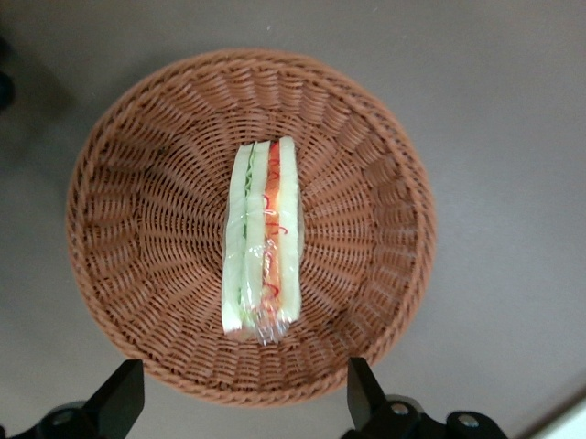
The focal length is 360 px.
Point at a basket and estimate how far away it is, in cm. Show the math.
Location: (137, 183)
Edges: (67, 227), (434, 227)
Size in pixels = 434 - 67 = 367 px
True size: about 28.9 cm
Depth = focal length * true size / size in pixels = 360 * 28.9 / 367 = 28.3 cm
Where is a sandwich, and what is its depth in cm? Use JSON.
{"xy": [265, 240], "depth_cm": 23.2}
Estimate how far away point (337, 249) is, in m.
0.317
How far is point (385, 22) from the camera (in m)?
0.299
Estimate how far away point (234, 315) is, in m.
0.213
